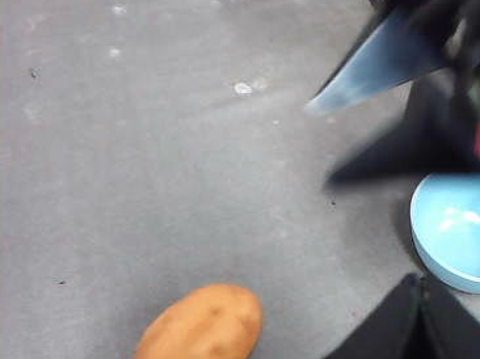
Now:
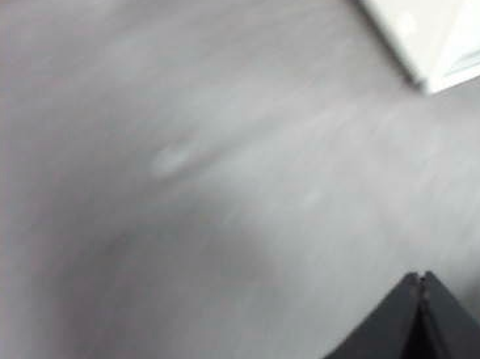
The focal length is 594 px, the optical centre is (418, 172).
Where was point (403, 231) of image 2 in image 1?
hidden
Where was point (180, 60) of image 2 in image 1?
[255, 41]
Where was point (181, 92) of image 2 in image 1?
[253, 58]
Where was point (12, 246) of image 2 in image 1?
[134, 128]
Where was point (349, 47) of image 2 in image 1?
hidden
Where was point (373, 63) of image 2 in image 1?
hidden
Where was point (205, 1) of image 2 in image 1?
[277, 10]
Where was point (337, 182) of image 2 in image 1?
[350, 117]
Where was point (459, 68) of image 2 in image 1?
hidden
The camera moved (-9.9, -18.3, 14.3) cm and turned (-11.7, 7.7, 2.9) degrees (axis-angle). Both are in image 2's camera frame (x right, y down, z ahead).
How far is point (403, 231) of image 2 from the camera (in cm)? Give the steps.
In image 1: hidden, so can't triangulate
Estimated depth ≈ 43.2 cm
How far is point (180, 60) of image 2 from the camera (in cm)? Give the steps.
In image 1: (255, 41)
Lens distortion: small
With the camera's turn undone = (255, 41) rotated by (11.7, -7.7, -2.9) degrees = (139, -93)
Disparity in y = -93 - 60 = -153 px
Pixels from centre = -93 - 172 = -265 px
Depth = (focal length · move down - pixels from centre · move ahead) / disparity = (594 · (-18.3) - (-265) · 14.3) / (-153) = (-10870.2 - (-3789.5)) / (-153) = -7080.7 / (-153) = 46.3 cm
